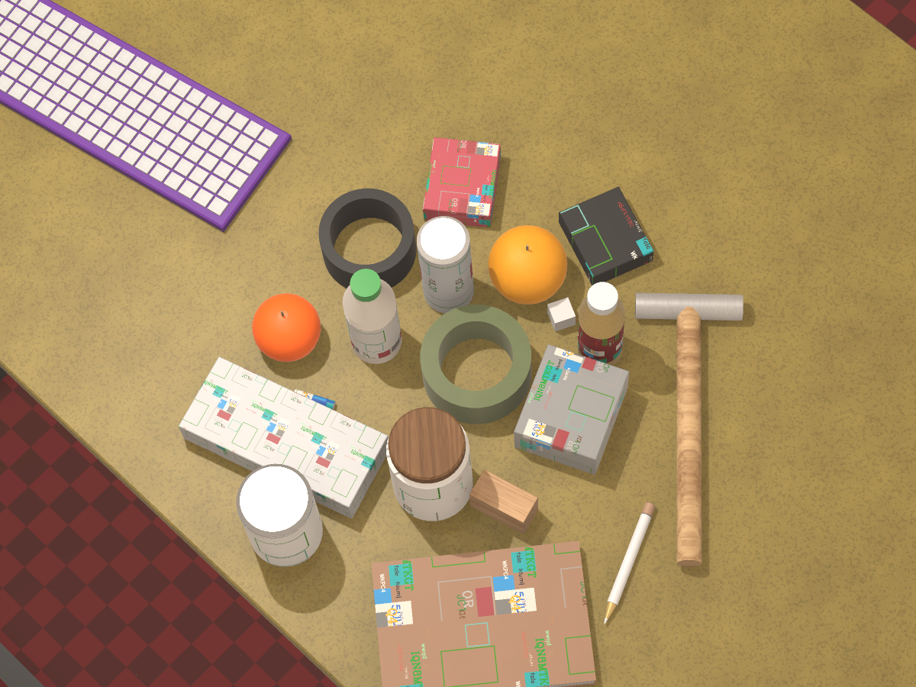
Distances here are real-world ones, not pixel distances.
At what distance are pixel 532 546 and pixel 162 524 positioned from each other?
115.4cm

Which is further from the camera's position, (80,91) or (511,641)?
(80,91)

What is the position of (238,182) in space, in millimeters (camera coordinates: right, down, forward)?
(-234, -171, 2379)

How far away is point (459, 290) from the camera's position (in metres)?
2.279

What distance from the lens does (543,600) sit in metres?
2.195

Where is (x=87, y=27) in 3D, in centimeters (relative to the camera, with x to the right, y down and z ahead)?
(-40.9, -34.8, 246.1)

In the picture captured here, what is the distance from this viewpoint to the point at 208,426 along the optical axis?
2.253 metres

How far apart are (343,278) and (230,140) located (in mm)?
209

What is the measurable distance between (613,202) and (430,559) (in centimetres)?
42.9

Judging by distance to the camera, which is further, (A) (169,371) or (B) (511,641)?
(A) (169,371)

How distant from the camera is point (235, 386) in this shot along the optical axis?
2.268 metres

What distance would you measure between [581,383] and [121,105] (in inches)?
23.57

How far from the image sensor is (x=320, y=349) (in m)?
2.322

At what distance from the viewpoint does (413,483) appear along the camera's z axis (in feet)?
7.041

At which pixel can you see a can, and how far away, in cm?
(279, 514), 214.1 cm

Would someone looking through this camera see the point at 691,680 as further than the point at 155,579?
No

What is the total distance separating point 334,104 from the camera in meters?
2.429

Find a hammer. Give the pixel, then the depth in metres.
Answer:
(688, 401), 2.258 metres

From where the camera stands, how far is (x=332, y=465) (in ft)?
7.325
